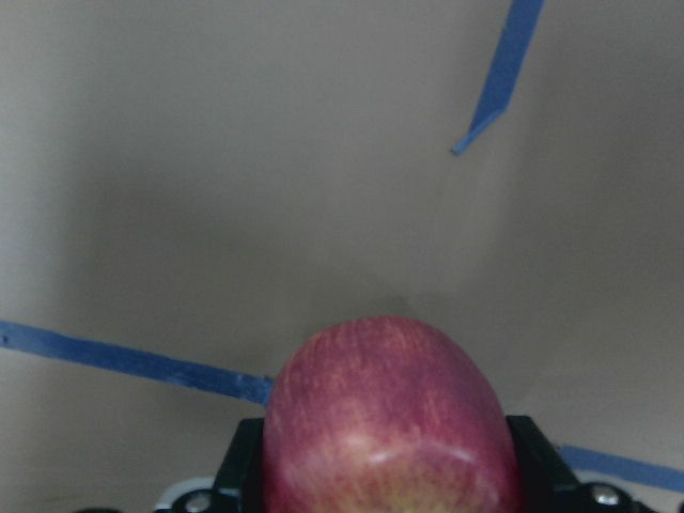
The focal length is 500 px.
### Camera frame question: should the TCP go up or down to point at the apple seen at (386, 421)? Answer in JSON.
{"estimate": "up"}

